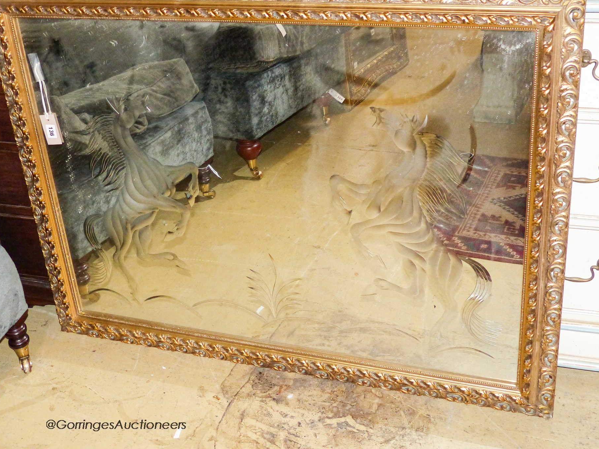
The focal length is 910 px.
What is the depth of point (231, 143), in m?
1.626
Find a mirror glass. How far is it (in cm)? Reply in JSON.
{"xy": [298, 183], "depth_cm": 160.3}
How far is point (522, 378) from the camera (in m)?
1.584
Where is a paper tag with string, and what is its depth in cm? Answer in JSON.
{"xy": [45, 101], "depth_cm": 166.7}
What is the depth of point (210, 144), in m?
1.638
